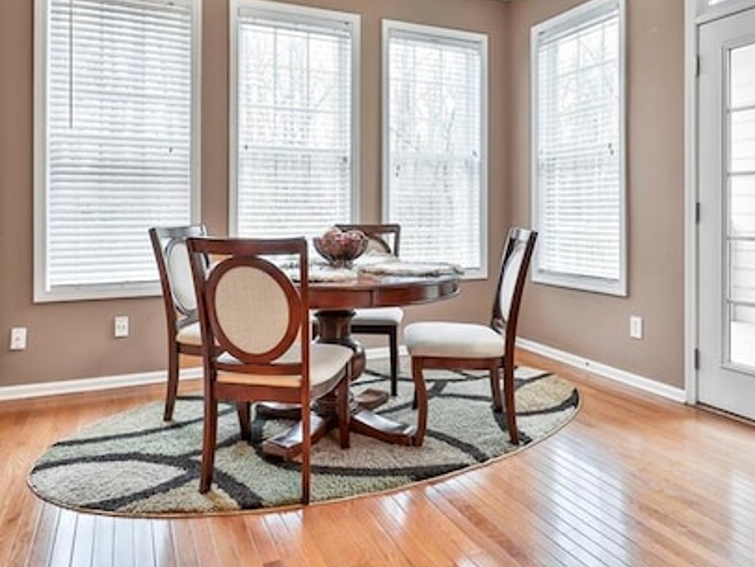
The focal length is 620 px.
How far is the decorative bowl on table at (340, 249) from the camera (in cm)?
293.4
